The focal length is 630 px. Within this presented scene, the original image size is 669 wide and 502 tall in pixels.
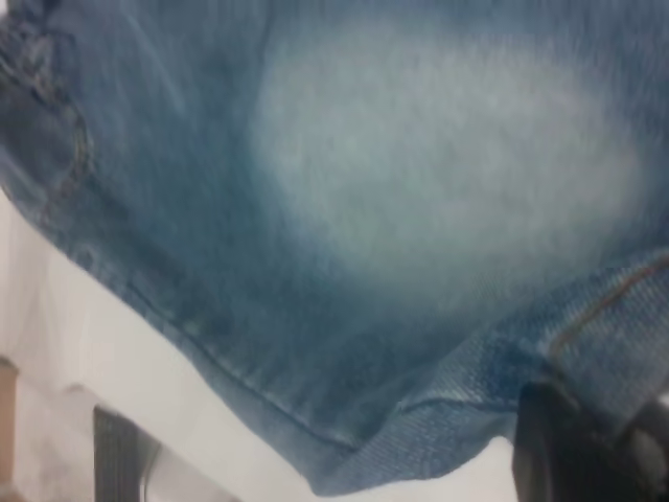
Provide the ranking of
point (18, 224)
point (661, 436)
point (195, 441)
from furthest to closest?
point (18, 224), point (195, 441), point (661, 436)

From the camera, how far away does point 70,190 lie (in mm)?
384

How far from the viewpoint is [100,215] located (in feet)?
1.213

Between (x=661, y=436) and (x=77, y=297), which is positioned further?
(x=77, y=297)

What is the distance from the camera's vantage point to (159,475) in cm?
109.8

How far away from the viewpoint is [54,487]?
1.464 meters

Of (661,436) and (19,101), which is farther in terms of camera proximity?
(19,101)

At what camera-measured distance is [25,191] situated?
1.299 ft

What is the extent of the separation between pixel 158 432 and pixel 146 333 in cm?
6.1

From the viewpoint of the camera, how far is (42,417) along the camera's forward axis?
149.0 cm

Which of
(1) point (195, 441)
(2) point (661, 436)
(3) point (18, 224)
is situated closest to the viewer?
(2) point (661, 436)

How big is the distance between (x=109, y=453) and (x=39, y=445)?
1.364 feet

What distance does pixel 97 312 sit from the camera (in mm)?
442

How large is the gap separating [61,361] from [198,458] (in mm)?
185

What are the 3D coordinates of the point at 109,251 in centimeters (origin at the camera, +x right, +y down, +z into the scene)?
(-12.3, -0.3, 35.7)

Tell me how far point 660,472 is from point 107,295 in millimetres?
384

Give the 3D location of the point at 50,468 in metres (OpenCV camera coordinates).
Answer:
(-0.638, 0.485, 1.473)

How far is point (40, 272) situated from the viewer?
508 millimetres

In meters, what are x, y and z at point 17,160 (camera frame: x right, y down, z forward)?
(-0.195, -0.061, 0.401)

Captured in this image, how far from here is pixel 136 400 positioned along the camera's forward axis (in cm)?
41.0

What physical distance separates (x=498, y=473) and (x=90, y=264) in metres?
0.242
